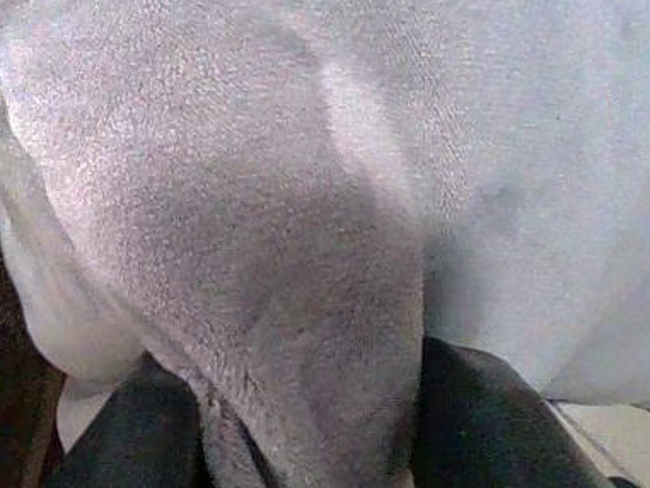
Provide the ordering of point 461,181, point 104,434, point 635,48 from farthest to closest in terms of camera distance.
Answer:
point 635,48, point 461,181, point 104,434

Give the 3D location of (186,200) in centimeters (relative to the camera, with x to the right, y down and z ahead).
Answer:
(-1.5, -0.5, 7.5)

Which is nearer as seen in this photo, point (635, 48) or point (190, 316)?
point (190, 316)

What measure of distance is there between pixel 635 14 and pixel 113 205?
0.360 feet

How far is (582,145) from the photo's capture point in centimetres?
12.2

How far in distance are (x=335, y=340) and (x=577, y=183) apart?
63mm

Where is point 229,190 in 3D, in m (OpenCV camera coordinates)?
(-0.011, -0.006, 0.077)

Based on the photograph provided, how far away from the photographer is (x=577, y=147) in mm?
121

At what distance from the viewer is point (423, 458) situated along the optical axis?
3.23 inches

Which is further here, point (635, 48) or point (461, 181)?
point (635, 48)

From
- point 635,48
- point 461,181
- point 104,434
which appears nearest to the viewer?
point 104,434

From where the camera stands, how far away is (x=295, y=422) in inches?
3.01

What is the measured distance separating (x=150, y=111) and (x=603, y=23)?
0.287ft

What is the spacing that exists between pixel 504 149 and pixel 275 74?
0.04 meters

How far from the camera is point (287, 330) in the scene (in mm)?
77

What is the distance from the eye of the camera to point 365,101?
3.52 inches

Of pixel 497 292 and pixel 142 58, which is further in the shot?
pixel 497 292

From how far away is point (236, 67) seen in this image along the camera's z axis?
0.08m

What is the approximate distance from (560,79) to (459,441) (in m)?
0.07

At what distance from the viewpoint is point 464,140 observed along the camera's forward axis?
0.330 feet

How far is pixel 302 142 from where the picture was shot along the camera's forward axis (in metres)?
0.08

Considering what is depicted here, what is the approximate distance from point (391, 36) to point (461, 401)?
4.7cm

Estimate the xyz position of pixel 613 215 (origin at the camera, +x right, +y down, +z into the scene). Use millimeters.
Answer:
(53, -5, 135)
